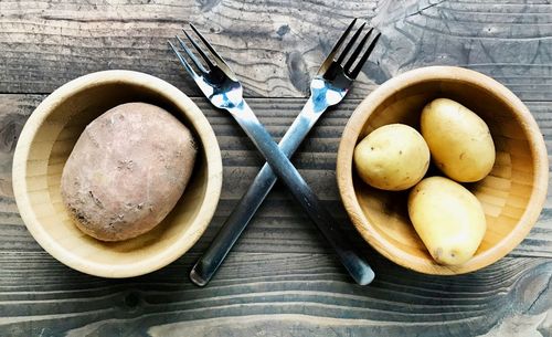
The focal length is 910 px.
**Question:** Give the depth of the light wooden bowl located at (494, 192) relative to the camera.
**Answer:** Looks like 24.7 inches.

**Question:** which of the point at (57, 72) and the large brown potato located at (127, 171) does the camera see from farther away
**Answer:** The point at (57, 72), it's more distant.

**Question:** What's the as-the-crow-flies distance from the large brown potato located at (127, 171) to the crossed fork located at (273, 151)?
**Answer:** About 4.6 inches.

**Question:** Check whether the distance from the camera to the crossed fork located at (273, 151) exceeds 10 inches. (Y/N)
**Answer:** Y.

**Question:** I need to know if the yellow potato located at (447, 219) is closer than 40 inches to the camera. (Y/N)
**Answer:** Y.

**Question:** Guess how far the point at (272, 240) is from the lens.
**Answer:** 26.5 inches from the camera.

